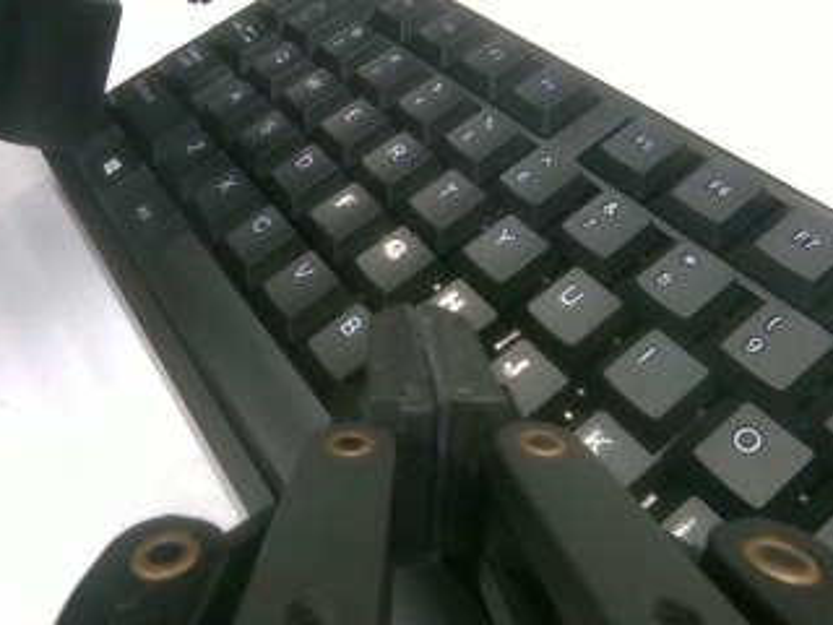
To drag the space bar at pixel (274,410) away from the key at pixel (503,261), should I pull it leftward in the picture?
yes
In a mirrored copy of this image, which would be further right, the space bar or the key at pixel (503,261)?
the space bar
